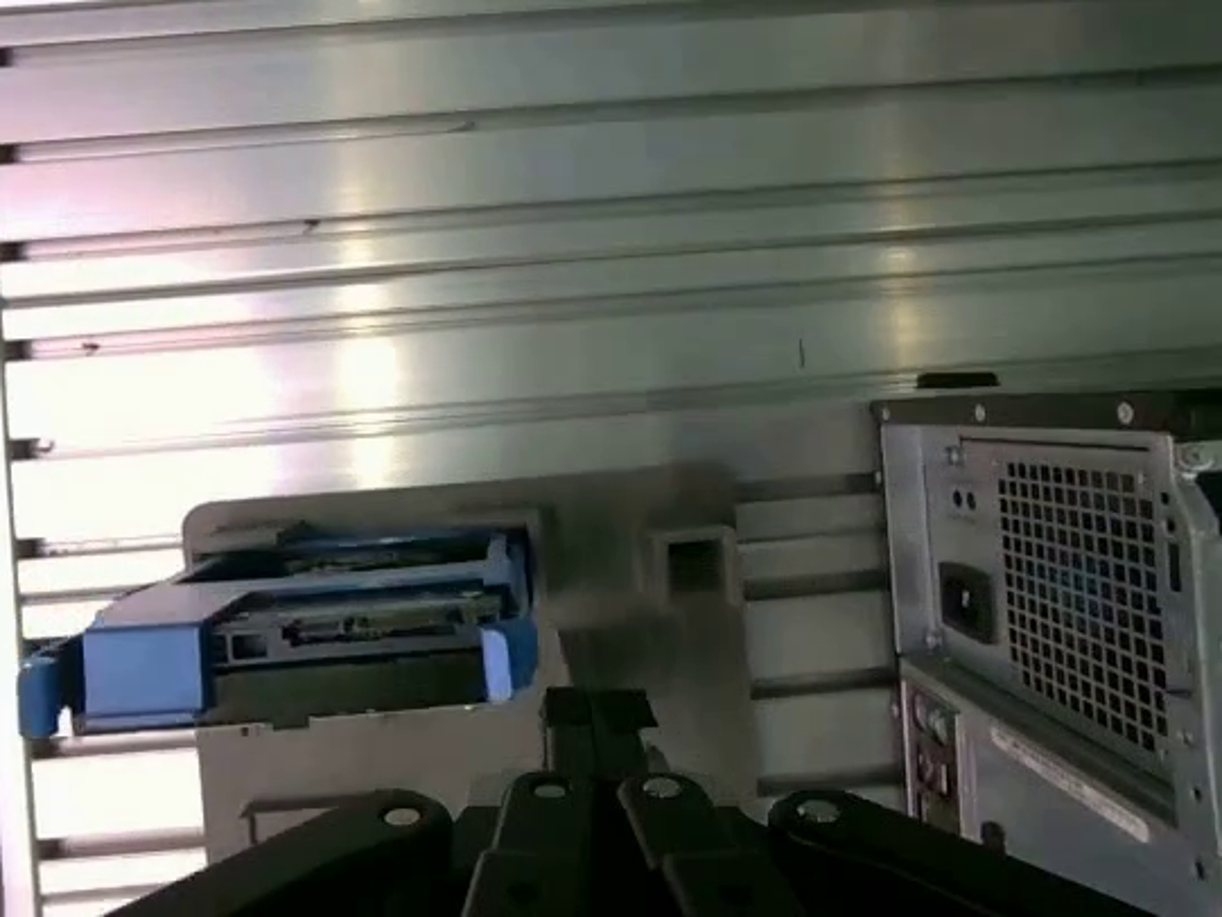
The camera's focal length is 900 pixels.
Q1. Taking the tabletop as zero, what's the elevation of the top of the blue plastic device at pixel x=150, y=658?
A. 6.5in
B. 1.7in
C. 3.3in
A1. A.

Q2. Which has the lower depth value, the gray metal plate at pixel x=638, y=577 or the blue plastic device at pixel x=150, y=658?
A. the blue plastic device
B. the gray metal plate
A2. A.

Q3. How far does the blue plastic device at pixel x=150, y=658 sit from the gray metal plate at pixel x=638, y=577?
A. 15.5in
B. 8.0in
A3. B.

